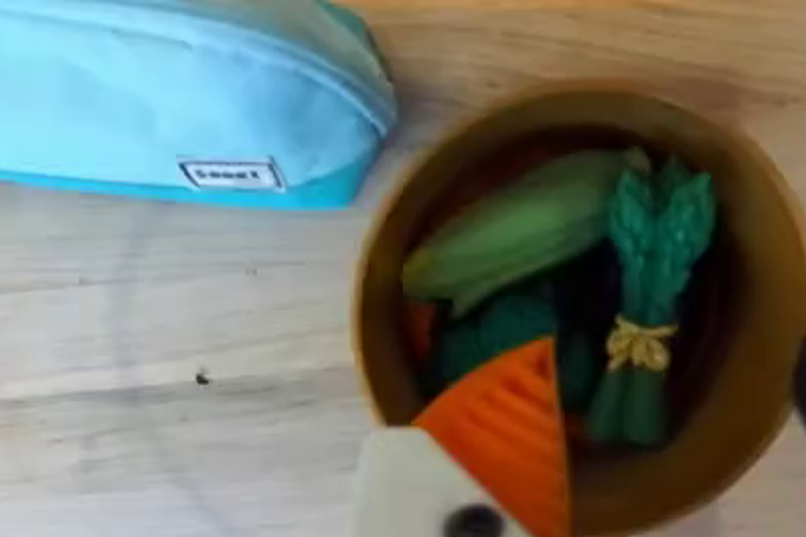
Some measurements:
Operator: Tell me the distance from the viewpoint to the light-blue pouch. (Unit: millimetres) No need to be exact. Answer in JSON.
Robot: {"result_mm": 236}
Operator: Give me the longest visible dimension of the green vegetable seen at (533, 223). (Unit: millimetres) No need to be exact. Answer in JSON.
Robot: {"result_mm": 83}
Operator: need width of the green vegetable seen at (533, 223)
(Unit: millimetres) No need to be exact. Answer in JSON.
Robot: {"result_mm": 32}
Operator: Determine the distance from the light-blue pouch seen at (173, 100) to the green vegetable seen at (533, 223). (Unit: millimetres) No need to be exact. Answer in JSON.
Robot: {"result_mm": 122}
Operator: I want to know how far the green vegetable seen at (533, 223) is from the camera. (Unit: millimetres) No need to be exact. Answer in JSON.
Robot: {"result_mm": 247}
